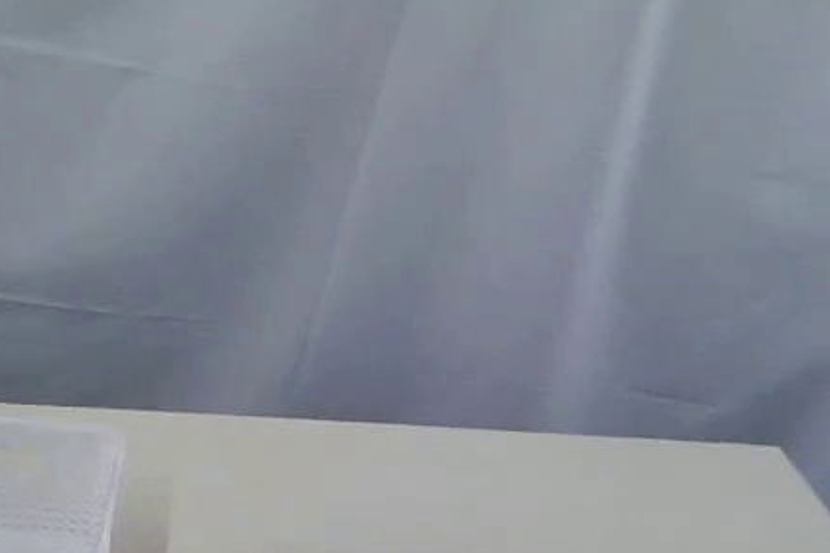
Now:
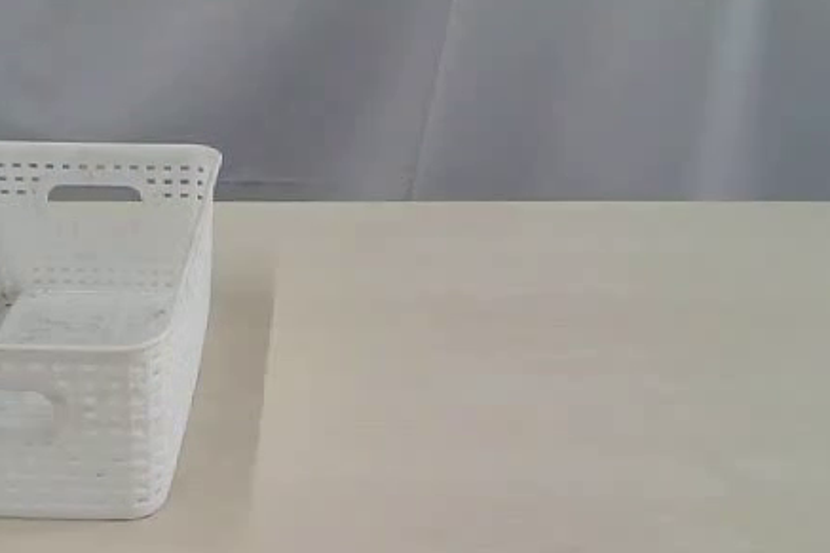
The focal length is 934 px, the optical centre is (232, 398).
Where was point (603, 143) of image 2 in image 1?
[477, 316]
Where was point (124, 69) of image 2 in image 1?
[39, 220]
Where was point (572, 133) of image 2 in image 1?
[451, 306]
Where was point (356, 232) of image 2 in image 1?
[245, 459]
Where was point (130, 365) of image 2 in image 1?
out of view
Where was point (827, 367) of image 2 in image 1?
out of view
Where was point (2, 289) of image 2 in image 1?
out of view
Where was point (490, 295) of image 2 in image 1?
[357, 548]
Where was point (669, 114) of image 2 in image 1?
[536, 297]
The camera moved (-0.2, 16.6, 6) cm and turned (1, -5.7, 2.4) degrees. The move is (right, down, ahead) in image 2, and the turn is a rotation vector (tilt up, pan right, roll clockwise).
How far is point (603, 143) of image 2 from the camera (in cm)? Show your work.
In image 1: (477, 316)
Lens distortion: small
Corrected for the turn = (477, 316) rotated by (-1, 5.7, -2.4) degrees = (575, 318)
Shift in y = 318 − 143 = 175 px
Pixels from centre = 318 − 398 = -80 px
Depth = (focal length × move down − pixels from centre × move ahead) ÷ shift = (934 × 16.6 − (-80) × 6) ÷ 175 = (15504.4 − (-480)) ÷ 175 = 15984.4 ÷ 175 = 91.3 cm
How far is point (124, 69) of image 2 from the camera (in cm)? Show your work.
In image 1: (39, 220)
Lens distortion: small
Corrected for the turn = (39, 220) rotated by (-1, 5.7, -2.4) degrees = (128, 246)
Shift in y = 246 − 69 = 177 px
Pixels from centre = 246 − 398 = -152 px
Depth = (focal length × move down − pixels from centre × move ahead) ÷ shift = (934 × 16.6 − (-152) × 6) ÷ 177 = (15504.4 − (-912)) ÷ 177 = 16416.4 ÷ 177 = 92.7 cm
